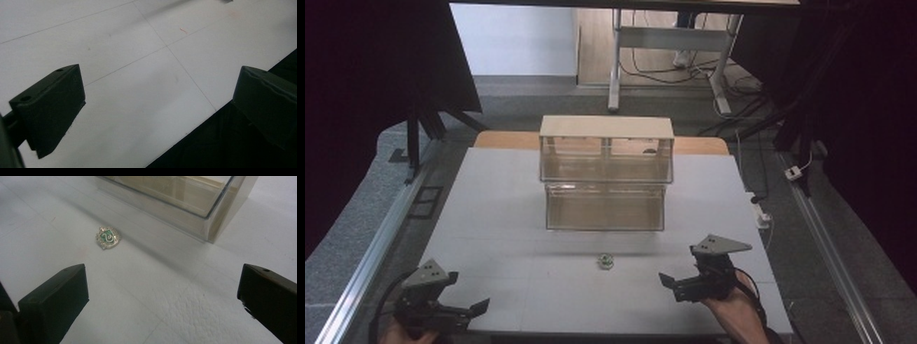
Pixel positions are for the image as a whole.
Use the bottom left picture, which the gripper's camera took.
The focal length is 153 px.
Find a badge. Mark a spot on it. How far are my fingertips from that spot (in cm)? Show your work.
Where the fingertips would meet: at (160, 268), depth ≈ 11.2 cm
Badge: at (109, 237), depth ≈ 23.1 cm
Forward = object depth − fingertip depth = 23.1 − 11.2 = 11.9 cm
Right of the fingertips ≈ -6.8 cm
Down from the fingertips ≈ -4.1 cm
Straight-line distance = √(forward² + right² + down²) = √(11.9² + (-6.8)² + (-4.1)²) = 14.3 cm
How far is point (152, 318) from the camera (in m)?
0.170
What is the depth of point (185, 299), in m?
0.177
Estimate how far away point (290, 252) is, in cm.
19.6
